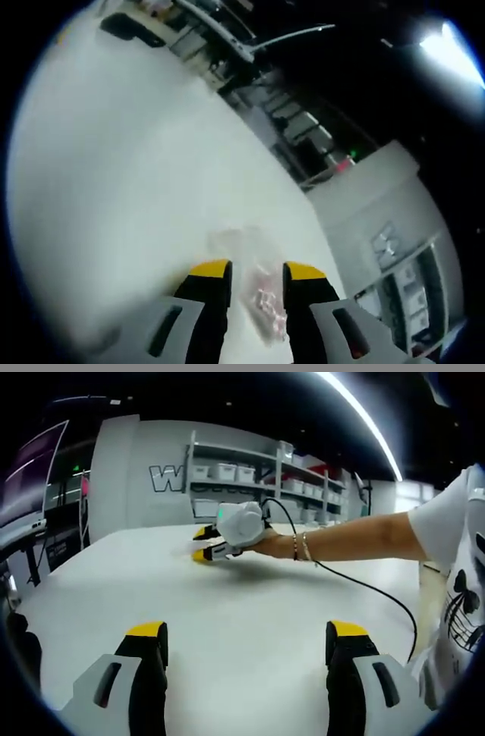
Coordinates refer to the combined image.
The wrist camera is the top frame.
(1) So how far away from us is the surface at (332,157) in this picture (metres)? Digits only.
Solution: 2.995
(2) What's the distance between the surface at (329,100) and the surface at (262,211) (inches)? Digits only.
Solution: 168.5
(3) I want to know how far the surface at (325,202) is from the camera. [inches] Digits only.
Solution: 92.0
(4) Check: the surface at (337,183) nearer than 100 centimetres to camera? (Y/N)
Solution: N
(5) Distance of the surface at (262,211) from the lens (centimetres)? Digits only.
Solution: 24.6
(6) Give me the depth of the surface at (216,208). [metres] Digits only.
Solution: 0.154
